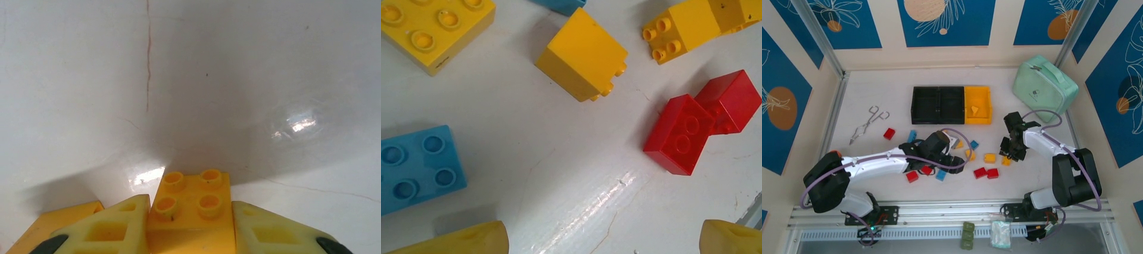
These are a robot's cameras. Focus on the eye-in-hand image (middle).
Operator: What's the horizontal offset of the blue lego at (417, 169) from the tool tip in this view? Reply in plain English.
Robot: It comes to 3.3 inches left.
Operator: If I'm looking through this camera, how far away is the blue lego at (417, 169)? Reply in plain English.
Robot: Maybe 4.7 inches.
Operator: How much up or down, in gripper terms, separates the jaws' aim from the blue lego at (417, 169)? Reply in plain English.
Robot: That's 0.2 inches up, gripper frame.
